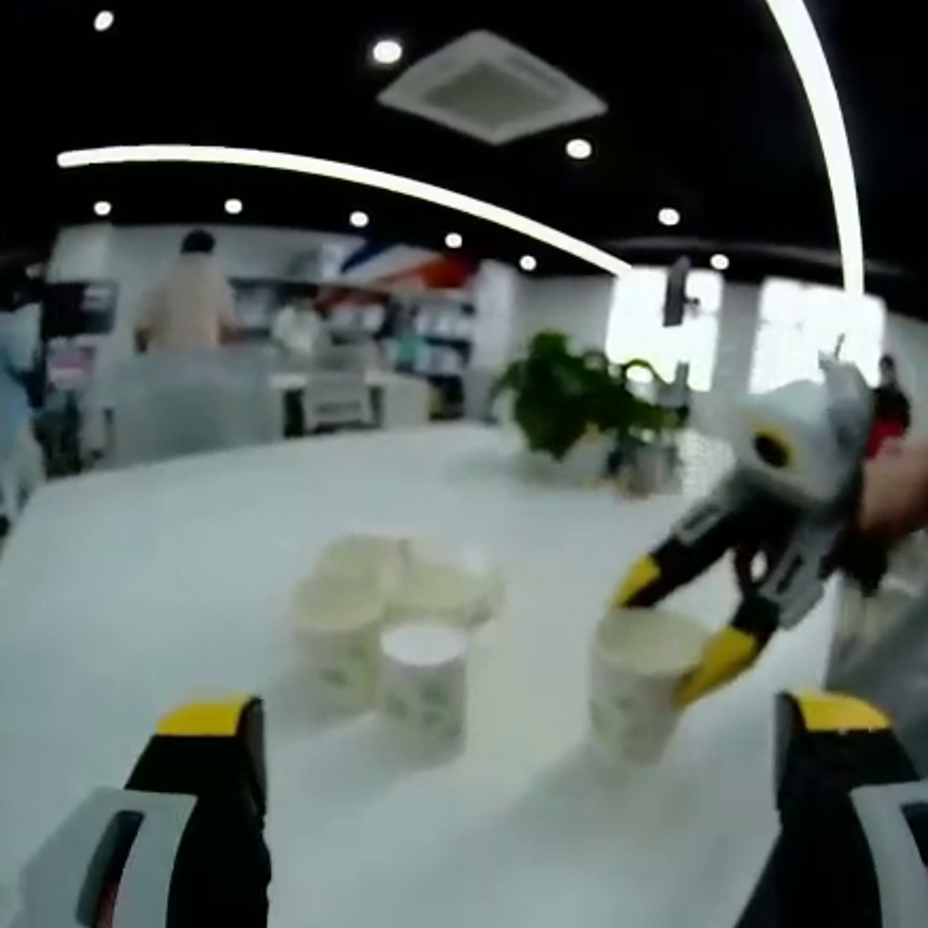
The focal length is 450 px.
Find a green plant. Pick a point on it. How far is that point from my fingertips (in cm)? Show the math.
Where the fingertips would meet: at (498, 682), depth ~ 12.4 cm
Green plant: at (568, 390), depth ~ 81.0 cm
Ahead = object depth - fingertip depth = 81.0 - 12.4 = 68.6 cm
Right of the fingertips ~ 11.6 cm
Down from the fingertips ~ -26.6 cm
Distance = sqrt(ahead**2 + right**2 + down**2) = sqrt(68.6**2 + 11.6**2 + (-26.6)**2) = 74.5 cm
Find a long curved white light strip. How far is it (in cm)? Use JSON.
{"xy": [441, 200], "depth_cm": 356.1}
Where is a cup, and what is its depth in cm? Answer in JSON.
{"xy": [647, 649], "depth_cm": 22.5}
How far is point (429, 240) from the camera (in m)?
5.249
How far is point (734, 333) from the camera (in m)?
4.690
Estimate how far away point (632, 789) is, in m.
0.248
